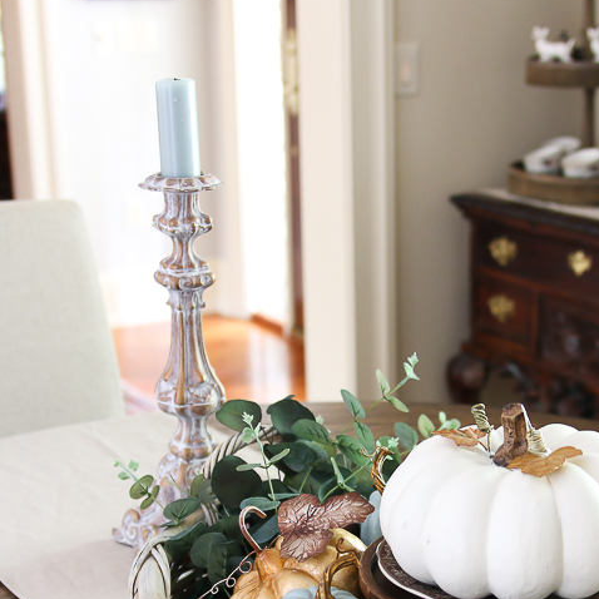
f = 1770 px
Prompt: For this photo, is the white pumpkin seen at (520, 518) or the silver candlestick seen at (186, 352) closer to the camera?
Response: white pumpkin

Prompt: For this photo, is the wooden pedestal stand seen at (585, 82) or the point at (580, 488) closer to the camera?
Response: point at (580, 488)

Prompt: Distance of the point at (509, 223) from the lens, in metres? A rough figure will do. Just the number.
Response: 4.5

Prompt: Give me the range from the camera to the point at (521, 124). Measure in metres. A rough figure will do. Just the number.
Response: 4.8

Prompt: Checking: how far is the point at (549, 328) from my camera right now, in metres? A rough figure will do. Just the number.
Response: 4.5

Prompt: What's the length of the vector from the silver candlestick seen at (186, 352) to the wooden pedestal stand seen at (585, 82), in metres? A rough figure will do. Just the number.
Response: 2.4

